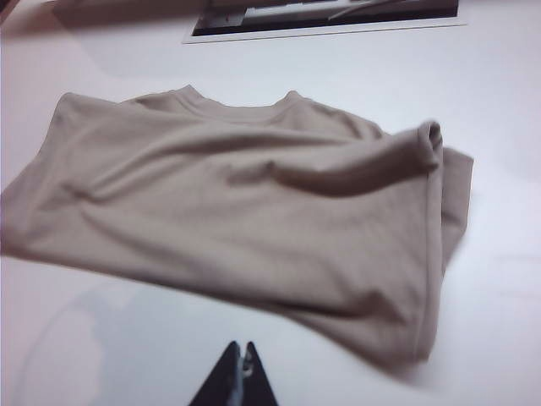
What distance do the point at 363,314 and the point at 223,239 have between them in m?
0.158

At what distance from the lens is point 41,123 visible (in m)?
0.599

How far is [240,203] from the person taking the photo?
1.353 feet

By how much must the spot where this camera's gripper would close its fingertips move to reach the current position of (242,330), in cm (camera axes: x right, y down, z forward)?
(-2.1, 7.9, 25.1)

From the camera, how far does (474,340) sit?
0.291 m

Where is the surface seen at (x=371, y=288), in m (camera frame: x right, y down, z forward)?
(0.074, 0.067, 0.295)

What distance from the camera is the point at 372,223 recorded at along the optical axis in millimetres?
339

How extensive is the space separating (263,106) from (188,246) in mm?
197

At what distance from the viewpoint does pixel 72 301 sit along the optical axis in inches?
16.47

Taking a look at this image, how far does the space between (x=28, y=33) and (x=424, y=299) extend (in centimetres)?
87.3

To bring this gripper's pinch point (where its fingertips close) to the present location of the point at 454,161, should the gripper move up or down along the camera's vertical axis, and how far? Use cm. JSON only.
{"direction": "up", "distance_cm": 7.1}

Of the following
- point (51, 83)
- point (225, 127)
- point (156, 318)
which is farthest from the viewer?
point (51, 83)

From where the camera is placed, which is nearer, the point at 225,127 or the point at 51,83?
the point at 225,127

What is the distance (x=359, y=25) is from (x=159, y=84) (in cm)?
28.9

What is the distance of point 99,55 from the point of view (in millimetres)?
645

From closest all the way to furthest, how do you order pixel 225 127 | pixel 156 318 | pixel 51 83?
pixel 156 318 < pixel 225 127 < pixel 51 83

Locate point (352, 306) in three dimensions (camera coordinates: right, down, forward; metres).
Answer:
(0.061, 0.083, 0.305)

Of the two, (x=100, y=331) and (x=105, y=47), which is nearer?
(x=100, y=331)

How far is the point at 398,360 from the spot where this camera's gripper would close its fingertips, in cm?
22.8

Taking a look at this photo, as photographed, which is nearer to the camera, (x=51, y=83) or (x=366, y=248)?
(x=366, y=248)

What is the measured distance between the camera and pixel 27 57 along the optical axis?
71.5 centimetres

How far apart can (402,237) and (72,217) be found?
0.379 meters

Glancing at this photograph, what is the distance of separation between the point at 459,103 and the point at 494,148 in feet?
0.208

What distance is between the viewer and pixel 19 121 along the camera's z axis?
0.620 m

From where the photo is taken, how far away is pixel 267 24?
551mm

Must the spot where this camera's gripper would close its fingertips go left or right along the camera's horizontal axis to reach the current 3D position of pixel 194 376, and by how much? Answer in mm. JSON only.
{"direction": "left", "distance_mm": 62}

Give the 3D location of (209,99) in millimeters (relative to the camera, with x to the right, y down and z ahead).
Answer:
(-87, -135, 506)
